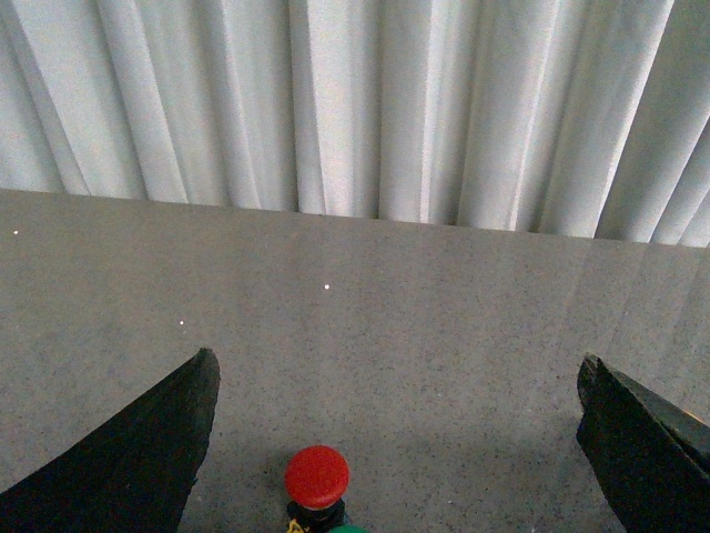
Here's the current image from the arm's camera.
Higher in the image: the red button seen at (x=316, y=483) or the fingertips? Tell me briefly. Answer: The fingertips are higher in the image.
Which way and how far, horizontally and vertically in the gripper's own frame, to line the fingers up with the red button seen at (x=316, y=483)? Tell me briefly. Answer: Move 3.1 centimetres to the left and 16.2 centimetres down.
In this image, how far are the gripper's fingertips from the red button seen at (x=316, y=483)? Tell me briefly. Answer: Around 18.4 centimetres, I'd say.
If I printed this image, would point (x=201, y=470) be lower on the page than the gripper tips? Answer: Yes.
